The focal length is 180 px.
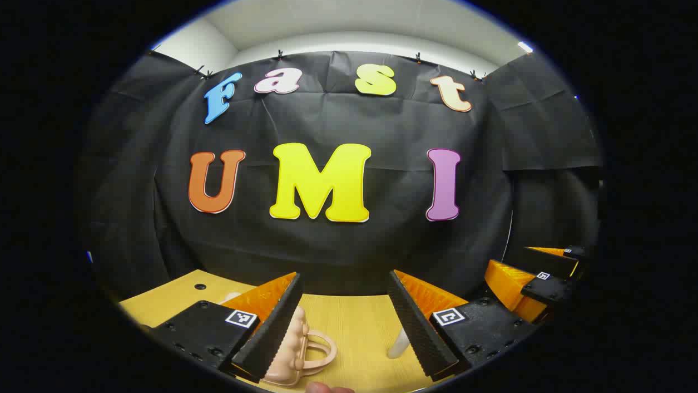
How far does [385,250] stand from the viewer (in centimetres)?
50.4

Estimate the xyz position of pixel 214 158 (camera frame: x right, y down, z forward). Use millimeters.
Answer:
(-466, -151, 466)

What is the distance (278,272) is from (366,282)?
283mm

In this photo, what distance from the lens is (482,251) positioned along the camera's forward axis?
0.521 m

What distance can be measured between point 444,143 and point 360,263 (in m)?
0.533

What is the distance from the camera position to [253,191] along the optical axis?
472mm

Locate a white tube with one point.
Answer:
(398, 344)

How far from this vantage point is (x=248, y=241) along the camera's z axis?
1.540ft

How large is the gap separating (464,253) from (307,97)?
2.775 ft

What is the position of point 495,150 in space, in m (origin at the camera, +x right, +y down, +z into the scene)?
(0.596, -0.216, 0.505)

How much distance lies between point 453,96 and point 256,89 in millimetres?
802

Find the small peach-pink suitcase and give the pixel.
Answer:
(293, 352)

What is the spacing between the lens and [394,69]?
532mm

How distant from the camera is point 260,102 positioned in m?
0.482

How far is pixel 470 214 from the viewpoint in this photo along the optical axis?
525 mm

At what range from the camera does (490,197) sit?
20.34 inches

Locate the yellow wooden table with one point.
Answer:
[360, 324]
